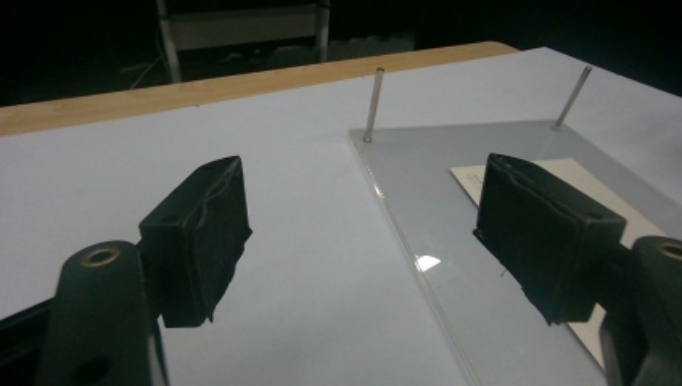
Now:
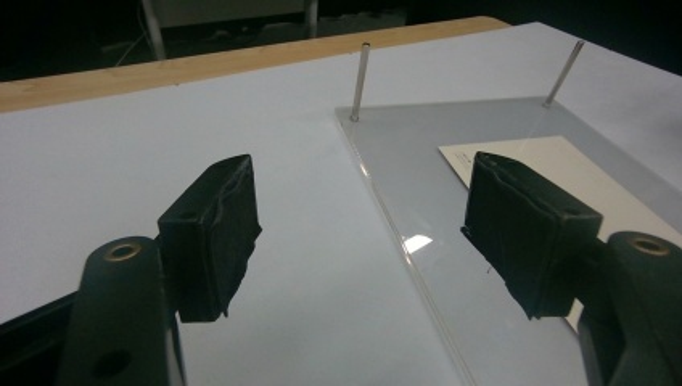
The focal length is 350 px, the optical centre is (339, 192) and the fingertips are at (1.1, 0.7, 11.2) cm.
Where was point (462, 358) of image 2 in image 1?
[476, 378]
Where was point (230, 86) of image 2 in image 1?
[248, 108]
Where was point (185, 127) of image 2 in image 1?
[204, 147]
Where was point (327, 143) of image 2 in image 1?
[341, 164]
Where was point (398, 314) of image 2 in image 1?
[411, 331]
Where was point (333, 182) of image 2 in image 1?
[347, 201]
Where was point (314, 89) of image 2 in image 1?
[328, 111]
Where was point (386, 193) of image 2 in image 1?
[400, 214]
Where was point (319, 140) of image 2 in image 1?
[333, 161]
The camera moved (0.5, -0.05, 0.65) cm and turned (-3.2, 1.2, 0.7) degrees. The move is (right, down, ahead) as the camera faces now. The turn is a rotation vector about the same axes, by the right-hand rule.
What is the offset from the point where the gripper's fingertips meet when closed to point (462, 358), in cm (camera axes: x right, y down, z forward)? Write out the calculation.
Same point in image 1: (476, 378)
Lens distortion: small
Without the rotation = (476, 378) rotated by (3.2, -1.2, -0.7) degrees = (466, 351)
Disparity in y = 351 - 358 = -7 px, too small to triangulate
Depth ~ 16.6 cm
Right of the camera = (x - centre x) * depth / focal length = (462 - 339) * 16.6 / 350 = 5.8 cm
Down from the camera = (y - centre y) * depth / focal length = (358 - 192) * 16.6 / 350 = 7.9 cm
Offset = (right, down, depth) - fingertips = (5.8, 7.9, 16.6) - (1.1, 0.7, 11.2) = (4.7, 7.2, 5.4) cm
Between the fingers? no
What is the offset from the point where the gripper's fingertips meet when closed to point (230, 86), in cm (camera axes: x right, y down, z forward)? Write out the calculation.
Same point in image 1: (248, 108)
Lens distortion: small
Without the rotation = (248, 108) rotated by (3.2, -1.2, -0.7) degrees = (238, 88)
Disparity in x = 238 - 230 = 8 px, too small to triangulate
Depth ~ 32.9 cm
Right of the camera = (x - centre x) * depth / focal length = (230 - 339) * 32.9 / 350 = -10.2 cm
Down from the camera = (y - centre y) * depth / focal length = (86 - 192) * 32.9 / 350 = -10.0 cm
Offset = (right, down, depth) - fingertips = (-10.2, -10.0, 32.9) - (1.1, 0.7, 11.2) = (-11.3, -10.7, 21.7) cm
Between the fingers? no
